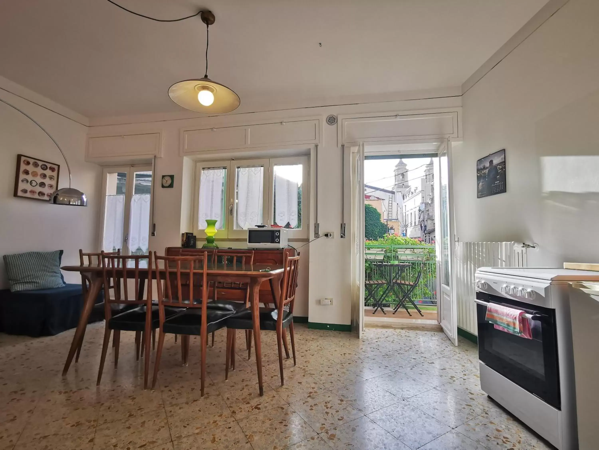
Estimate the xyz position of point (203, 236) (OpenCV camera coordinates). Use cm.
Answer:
(-137, 17, 400)

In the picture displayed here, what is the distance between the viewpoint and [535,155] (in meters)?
2.20

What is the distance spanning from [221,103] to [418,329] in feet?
10.4

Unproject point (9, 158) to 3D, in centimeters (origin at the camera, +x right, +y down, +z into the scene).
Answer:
(-344, -79, 332)

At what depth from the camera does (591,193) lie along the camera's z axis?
5.79 feet

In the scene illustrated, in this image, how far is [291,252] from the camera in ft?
11.3

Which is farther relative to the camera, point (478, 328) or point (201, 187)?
point (201, 187)

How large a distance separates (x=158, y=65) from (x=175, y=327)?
266 centimetres

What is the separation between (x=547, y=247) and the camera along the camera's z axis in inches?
81.8

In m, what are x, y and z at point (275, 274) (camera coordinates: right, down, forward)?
(-0.17, 0.34, 1.90)

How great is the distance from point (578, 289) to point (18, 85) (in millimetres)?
5441

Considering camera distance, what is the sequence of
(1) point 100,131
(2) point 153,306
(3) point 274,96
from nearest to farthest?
(2) point 153,306 < (3) point 274,96 < (1) point 100,131

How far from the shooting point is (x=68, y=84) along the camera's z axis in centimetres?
331

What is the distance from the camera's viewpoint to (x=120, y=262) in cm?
361

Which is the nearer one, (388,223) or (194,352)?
(194,352)

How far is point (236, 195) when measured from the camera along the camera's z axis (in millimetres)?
3975

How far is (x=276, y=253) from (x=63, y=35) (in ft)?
9.34

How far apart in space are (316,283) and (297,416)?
6.04 ft

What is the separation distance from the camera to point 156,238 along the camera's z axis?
3.90m

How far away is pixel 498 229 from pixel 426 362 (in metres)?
1.38

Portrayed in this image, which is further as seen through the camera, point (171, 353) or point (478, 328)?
point (171, 353)

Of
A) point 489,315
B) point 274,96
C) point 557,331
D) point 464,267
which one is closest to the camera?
point 557,331

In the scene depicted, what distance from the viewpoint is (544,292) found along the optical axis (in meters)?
1.38
